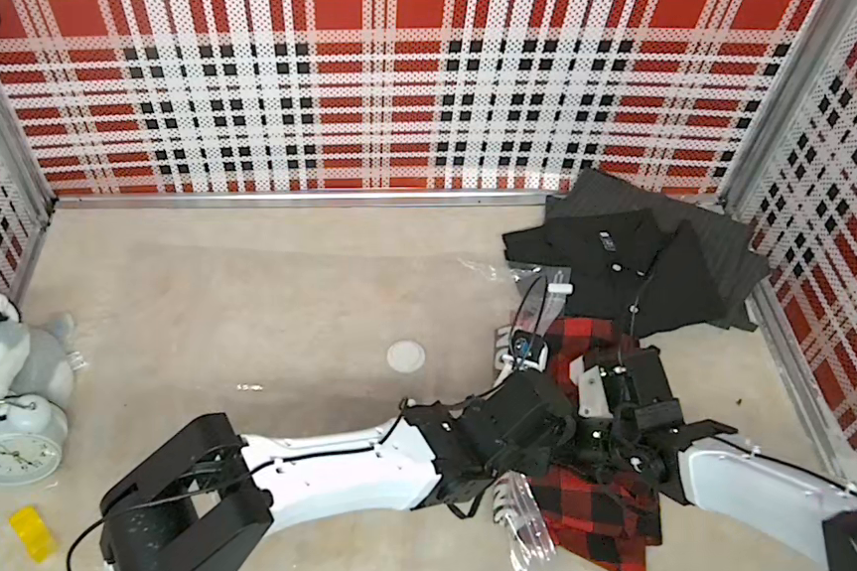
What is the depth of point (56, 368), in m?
0.969
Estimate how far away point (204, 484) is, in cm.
53.6
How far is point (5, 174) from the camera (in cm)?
117.4
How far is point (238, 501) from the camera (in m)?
0.469
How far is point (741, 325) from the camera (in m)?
1.058
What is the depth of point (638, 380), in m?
0.723
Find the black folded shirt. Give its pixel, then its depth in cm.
(641, 259), 111.2 cm
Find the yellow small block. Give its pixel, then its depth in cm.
(37, 538), 84.0 cm
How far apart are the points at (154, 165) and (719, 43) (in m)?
0.906
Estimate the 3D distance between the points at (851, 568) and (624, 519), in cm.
40.5
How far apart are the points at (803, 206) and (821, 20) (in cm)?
26.7
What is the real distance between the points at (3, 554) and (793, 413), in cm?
103.3
